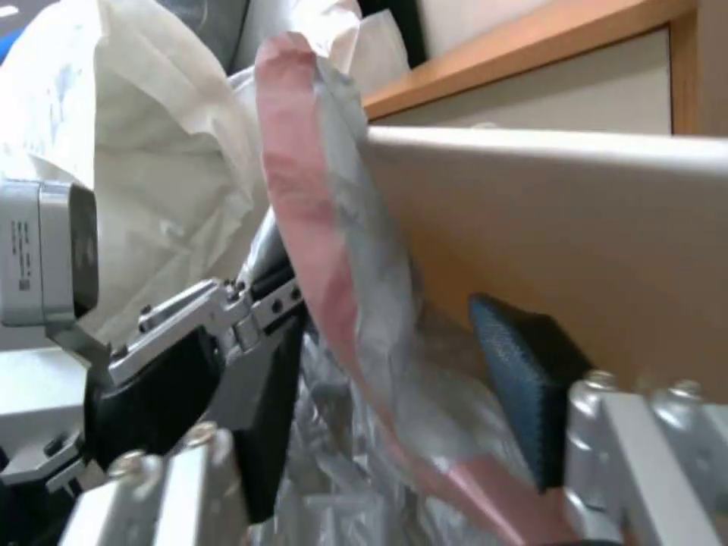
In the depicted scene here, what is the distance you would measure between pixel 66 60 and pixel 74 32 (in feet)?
0.068

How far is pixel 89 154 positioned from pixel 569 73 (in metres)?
0.389

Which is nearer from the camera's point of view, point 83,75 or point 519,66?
point 519,66

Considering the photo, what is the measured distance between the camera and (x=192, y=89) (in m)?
0.389

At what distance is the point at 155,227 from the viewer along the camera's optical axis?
409mm

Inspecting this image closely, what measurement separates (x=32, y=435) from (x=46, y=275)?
4.4 cm

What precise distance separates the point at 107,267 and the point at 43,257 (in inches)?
11.62

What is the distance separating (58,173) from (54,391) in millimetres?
311

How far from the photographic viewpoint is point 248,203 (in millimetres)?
461

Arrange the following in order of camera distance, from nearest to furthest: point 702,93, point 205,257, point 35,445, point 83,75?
point 35,445
point 702,93
point 83,75
point 205,257

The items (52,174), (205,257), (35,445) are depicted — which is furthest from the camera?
(205,257)

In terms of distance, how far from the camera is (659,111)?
0.763 ft

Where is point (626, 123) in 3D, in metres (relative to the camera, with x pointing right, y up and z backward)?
(0.177, 0.077, -0.246)

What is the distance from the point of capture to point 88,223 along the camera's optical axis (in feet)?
0.505

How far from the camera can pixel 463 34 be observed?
66.2cm

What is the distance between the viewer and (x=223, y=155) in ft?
1.359

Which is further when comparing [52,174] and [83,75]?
[52,174]

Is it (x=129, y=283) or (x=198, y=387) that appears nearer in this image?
(x=198, y=387)

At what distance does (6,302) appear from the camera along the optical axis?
0.438 ft

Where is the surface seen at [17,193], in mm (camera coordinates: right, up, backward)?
(-127, 22, -132)

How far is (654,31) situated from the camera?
21.6 cm

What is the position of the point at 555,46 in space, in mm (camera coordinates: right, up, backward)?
(123, 111, -236)

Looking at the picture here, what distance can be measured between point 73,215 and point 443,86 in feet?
0.888
